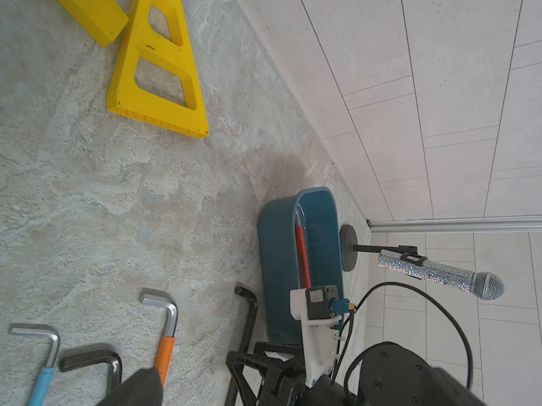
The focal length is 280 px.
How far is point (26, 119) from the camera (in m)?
0.179
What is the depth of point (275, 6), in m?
0.388
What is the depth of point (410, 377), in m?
0.222
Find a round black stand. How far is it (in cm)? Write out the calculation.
Pixel: (349, 241)
Opposite edges: (347, 224), (350, 271)
Size in the image = sqrt((350 - 347)^2 + (271 - 224)^2) = 47 px
Actual size: about 11.0 cm
Distance from the camera = focal length * actual size / size in the image = 280 * 11.0 / 47 = 65.5 cm
